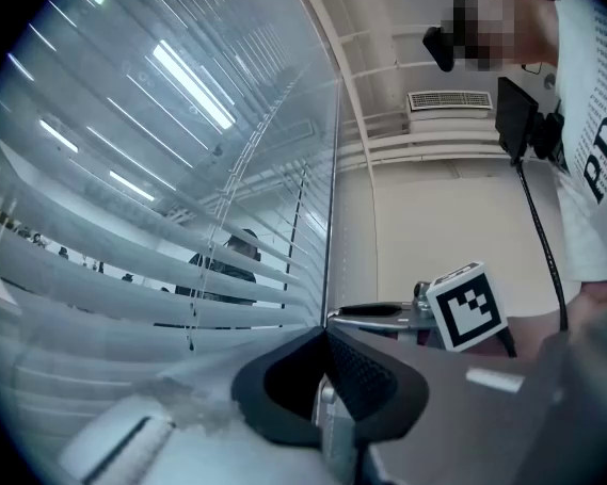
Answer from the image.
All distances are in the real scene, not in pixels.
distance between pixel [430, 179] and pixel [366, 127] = 100 cm.
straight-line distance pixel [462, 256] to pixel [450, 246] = 15 cm.
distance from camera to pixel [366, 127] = 155 cm.
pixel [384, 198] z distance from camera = 170 cm.
